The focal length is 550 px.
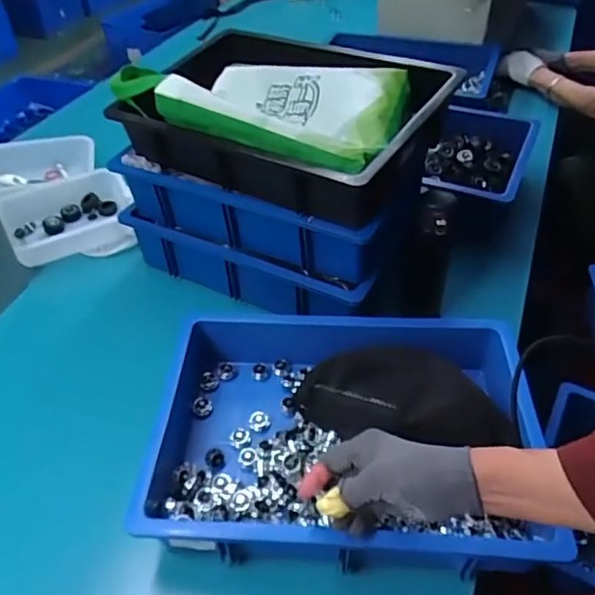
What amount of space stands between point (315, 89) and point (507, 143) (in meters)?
0.533

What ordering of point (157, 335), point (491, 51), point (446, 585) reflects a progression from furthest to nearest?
point (491, 51) → point (157, 335) → point (446, 585)

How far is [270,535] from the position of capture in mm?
556

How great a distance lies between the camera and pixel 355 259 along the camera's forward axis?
2.427ft

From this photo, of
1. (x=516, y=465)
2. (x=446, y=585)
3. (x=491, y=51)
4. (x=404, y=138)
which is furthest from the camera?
(x=491, y=51)

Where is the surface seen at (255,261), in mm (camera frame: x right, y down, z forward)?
(-64, -55, 828)

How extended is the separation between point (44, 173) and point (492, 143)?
92.9 cm

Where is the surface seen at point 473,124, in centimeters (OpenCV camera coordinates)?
(35.4, -34.9, 110.3)

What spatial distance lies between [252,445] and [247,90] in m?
0.516

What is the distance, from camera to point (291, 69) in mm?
812

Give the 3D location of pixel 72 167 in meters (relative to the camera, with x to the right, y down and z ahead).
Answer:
(-0.488, -0.282, 1.177)

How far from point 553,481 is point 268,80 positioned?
2.122ft

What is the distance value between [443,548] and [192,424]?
35.1 cm

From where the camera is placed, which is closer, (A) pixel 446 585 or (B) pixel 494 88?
(A) pixel 446 585

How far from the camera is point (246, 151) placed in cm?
68.9

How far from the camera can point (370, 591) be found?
24.55 inches

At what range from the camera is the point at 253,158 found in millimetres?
687

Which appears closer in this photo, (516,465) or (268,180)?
(516,465)

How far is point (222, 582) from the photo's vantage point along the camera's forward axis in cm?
64.0

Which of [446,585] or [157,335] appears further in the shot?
[157,335]

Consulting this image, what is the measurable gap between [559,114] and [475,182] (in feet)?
1.315

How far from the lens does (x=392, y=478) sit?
49.5 cm

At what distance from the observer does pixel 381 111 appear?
717 millimetres
